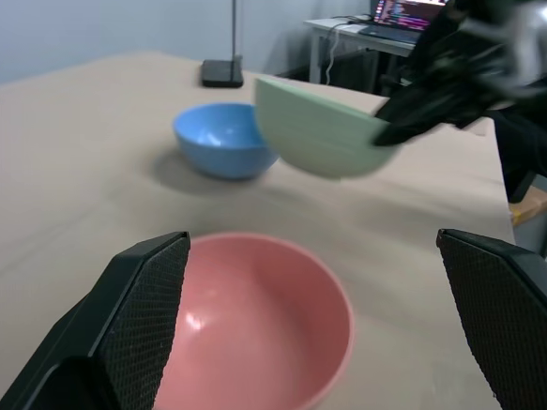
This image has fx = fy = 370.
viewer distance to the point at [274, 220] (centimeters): 36.3
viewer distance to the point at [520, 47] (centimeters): 23.1
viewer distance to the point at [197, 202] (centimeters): 38.5
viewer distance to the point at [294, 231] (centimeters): 35.0
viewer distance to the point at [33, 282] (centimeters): 28.7
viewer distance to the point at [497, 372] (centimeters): 7.3
